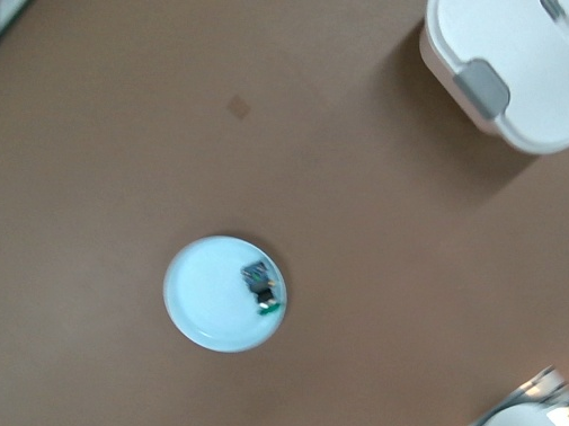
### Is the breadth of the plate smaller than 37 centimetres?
Yes.

